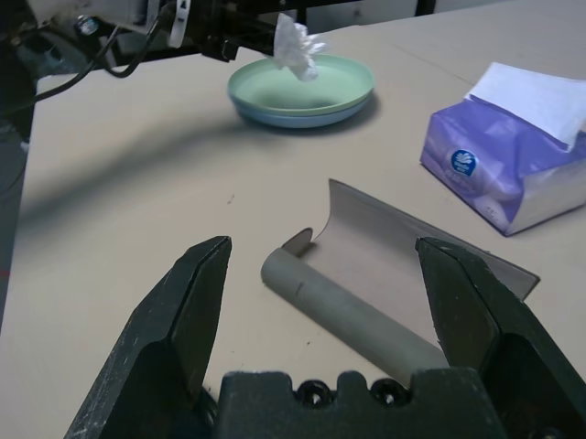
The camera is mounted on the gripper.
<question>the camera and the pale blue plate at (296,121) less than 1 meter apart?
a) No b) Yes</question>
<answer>b)</answer>
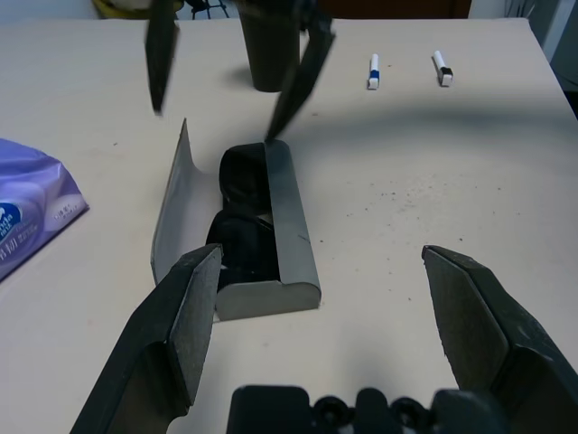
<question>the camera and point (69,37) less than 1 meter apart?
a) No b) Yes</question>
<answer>b)</answer>
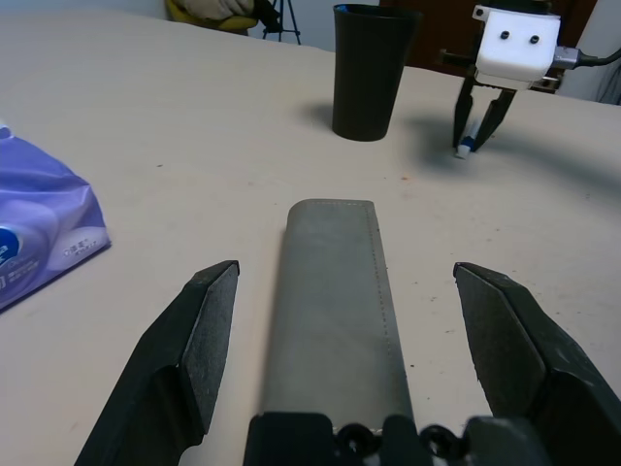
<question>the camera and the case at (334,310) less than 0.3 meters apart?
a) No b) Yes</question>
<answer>b)</answer>
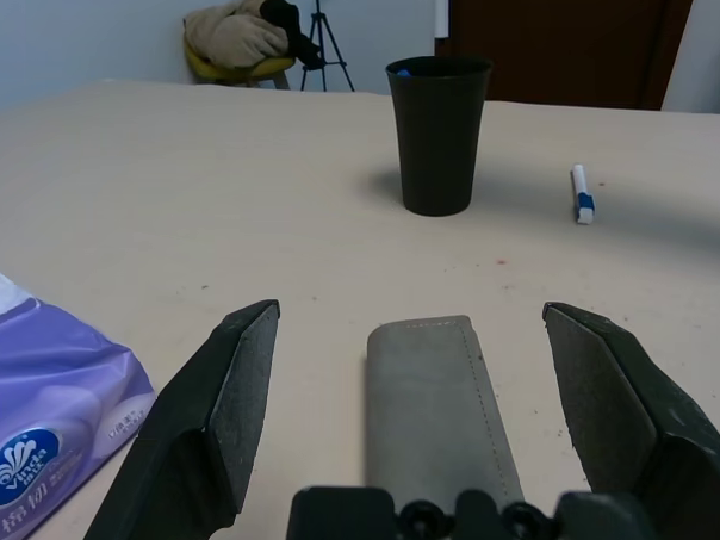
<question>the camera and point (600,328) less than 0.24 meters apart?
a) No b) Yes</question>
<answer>b)</answer>
